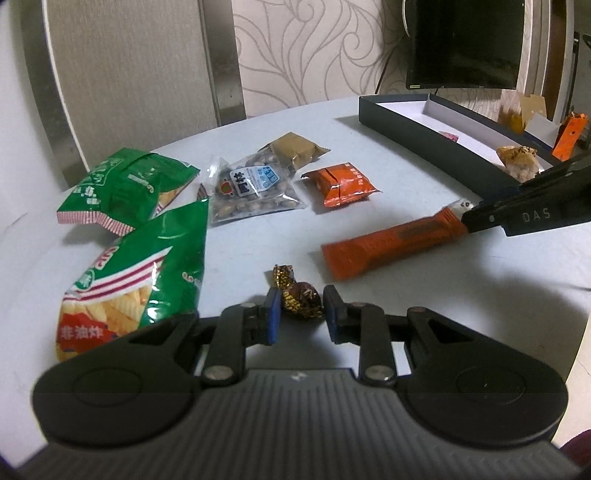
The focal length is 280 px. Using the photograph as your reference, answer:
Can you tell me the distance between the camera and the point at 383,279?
0.184 m

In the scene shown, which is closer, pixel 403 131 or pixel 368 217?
pixel 368 217

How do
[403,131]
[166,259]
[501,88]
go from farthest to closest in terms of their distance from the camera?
[501,88] → [403,131] → [166,259]

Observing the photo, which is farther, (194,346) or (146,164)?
(146,164)

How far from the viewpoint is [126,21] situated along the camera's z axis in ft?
0.960

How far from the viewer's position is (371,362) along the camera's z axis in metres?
0.066

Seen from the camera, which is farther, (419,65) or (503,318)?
(419,65)

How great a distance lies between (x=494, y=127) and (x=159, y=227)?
1.535ft

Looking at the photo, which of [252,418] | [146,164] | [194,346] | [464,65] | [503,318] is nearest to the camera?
[252,418]

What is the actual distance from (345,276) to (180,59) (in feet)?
1.514

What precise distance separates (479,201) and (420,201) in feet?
0.245

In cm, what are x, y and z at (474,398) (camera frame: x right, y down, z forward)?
(3.9, 3.8, 4.3)

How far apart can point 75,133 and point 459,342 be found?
22.80 inches

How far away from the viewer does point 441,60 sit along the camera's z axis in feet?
2.075

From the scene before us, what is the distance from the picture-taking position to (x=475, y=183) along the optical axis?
9.94 inches

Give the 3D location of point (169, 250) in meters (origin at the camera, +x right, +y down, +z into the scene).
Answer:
(-0.063, 0.011, 0.123)

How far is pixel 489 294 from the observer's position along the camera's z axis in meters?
0.164

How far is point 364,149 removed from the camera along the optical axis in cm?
33.6

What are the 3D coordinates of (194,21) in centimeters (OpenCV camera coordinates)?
(-18.5, -36.2, 35.5)

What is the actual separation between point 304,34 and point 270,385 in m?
0.659

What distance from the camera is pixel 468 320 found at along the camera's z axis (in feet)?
0.496

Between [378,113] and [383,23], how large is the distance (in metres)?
0.461

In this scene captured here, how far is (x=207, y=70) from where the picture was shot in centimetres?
42.7
